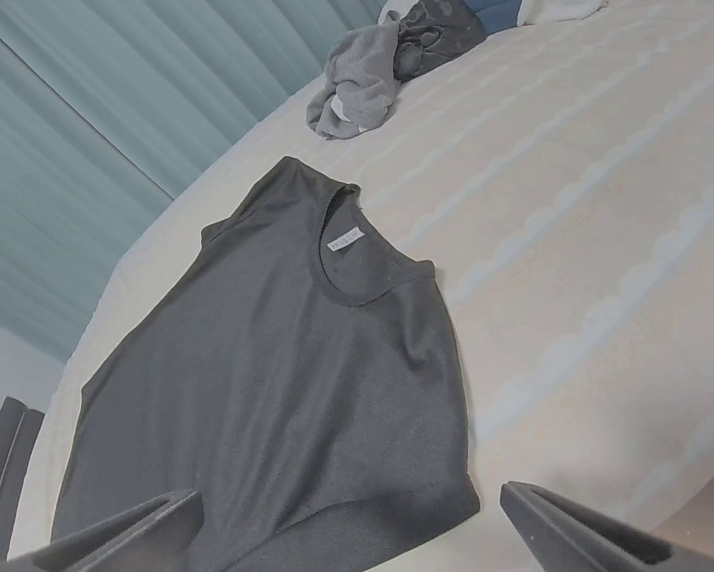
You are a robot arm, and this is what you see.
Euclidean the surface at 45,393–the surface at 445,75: 295.0 cm
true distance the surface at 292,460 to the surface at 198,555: 10.9 cm
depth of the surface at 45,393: 174.4 cm
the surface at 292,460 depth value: 18.2 cm
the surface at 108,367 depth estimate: 49.0 cm
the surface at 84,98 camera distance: 117.6 cm
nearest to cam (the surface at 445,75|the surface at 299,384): the surface at 299,384
